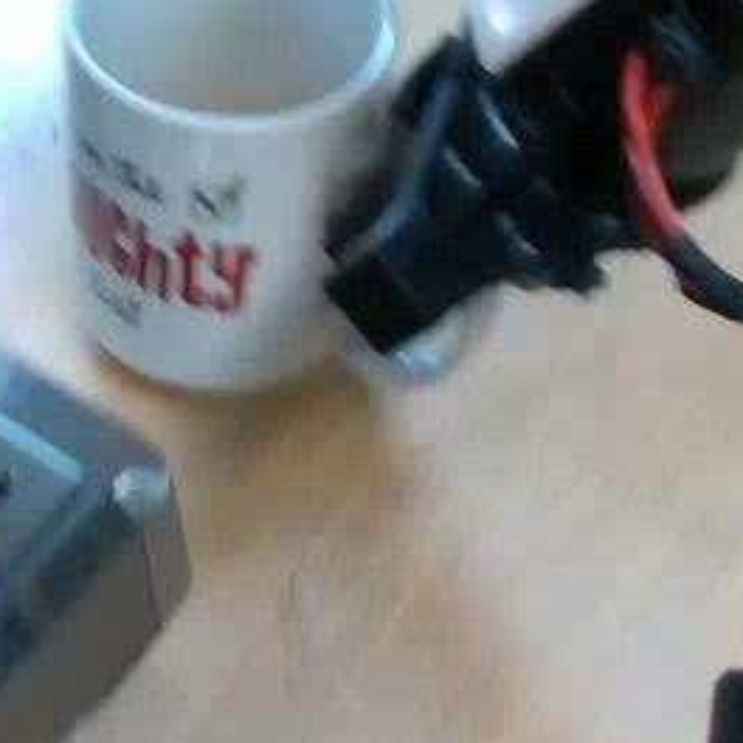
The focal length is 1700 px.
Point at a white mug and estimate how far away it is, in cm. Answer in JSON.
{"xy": [215, 144], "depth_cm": 38.4}
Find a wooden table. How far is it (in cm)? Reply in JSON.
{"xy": [510, 651], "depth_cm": 43.7}
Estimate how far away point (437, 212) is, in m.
0.345
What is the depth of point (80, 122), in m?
0.405
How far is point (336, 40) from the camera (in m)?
0.443
